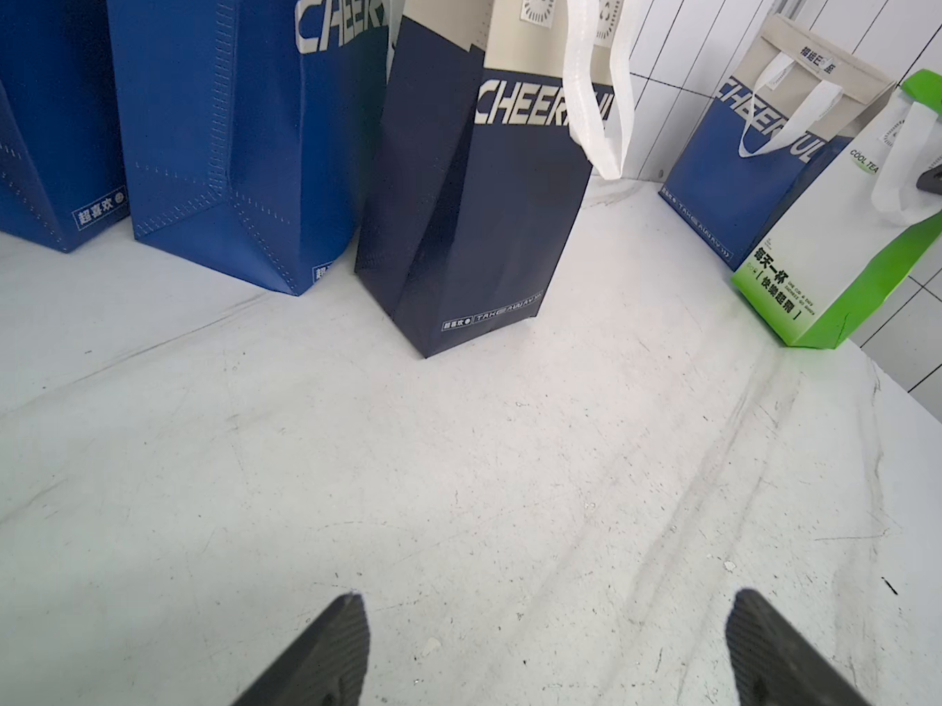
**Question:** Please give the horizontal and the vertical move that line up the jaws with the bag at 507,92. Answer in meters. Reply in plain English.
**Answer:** The in-plane displacement between the gripper axis and the bag at 507,92 amounts to 0.011 m left and 0.088 m up.

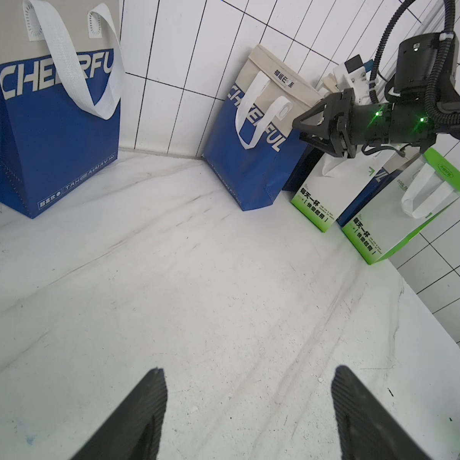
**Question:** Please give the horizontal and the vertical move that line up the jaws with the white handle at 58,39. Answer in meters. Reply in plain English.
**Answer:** The in-plane displacement between the gripper axis and the white handle at 58,39 amounts to 0.194 m left and 0.135 m up.

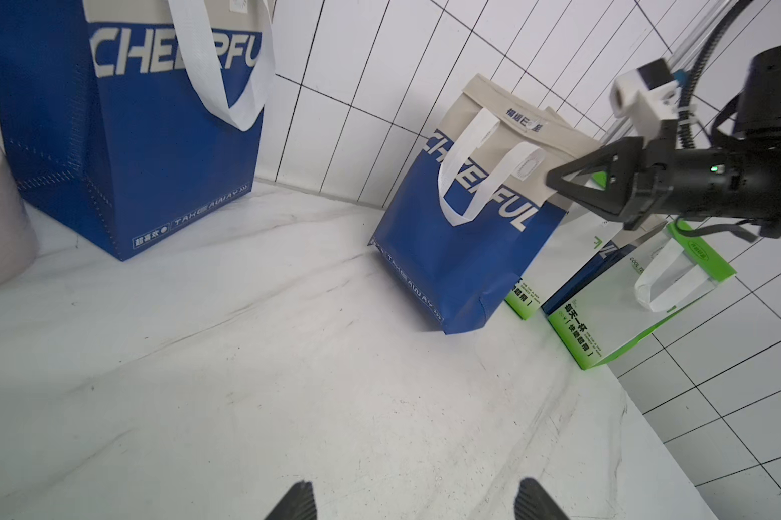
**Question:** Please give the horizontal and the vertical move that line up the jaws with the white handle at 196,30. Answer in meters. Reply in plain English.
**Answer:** The in-plane displacement between the gripper axis and the white handle at 196,30 amounts to 0.159 m left and 0.146 m up.

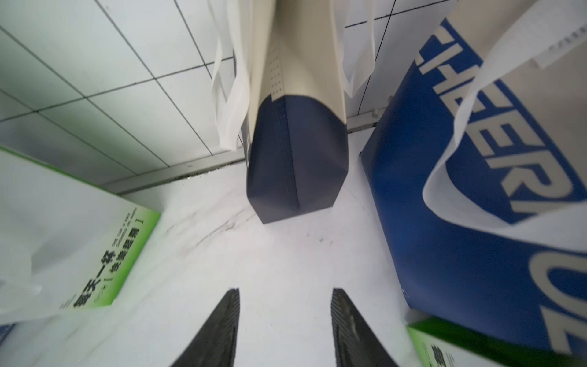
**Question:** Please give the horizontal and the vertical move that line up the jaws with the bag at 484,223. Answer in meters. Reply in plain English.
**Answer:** The in-plane displacement between the gripper axis and the bag at 484,223 amounts to 0.116 m right and 0.015 m up.

